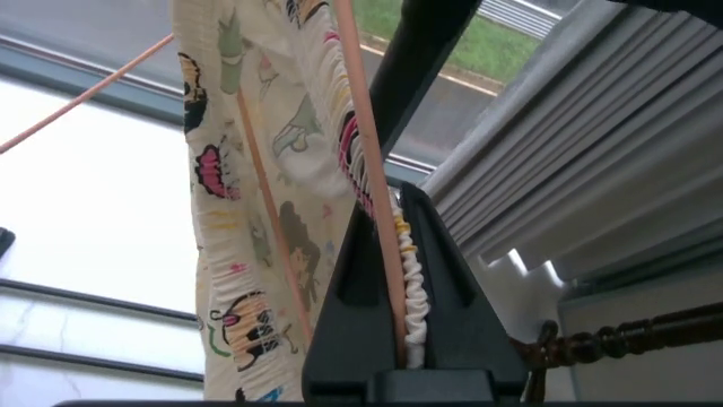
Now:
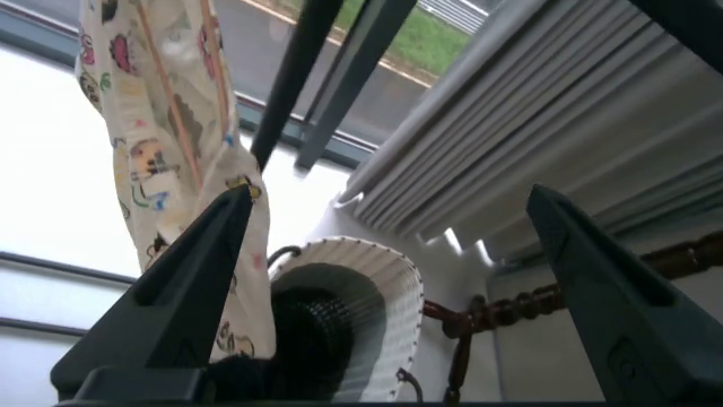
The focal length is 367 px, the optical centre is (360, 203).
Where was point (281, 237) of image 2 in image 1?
hidden
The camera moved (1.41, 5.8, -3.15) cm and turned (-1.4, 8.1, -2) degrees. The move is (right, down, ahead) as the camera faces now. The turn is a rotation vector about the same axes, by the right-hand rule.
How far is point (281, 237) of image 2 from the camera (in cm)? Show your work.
In image 1: hidden, so can't triangulate
Depth by eye ≈ 123.3 cm
